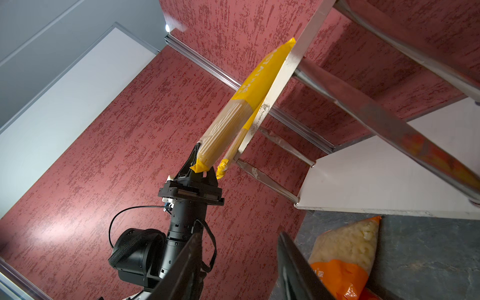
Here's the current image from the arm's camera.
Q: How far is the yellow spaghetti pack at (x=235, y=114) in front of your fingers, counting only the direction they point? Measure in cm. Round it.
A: 23 centimeters
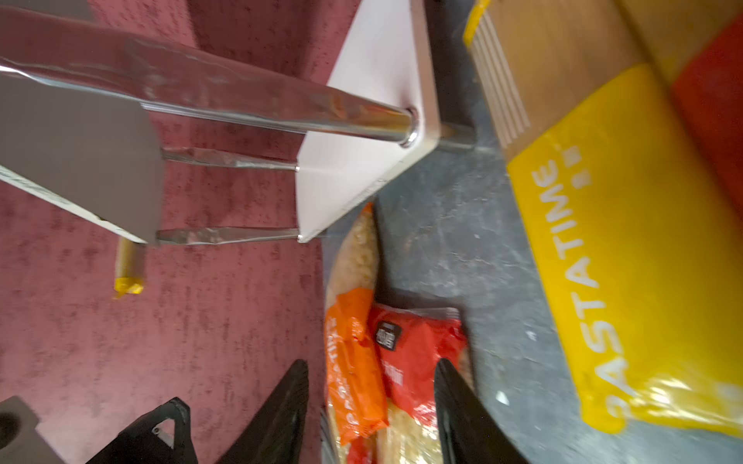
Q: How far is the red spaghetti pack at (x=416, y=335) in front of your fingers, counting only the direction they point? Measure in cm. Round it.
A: 12 centimeters
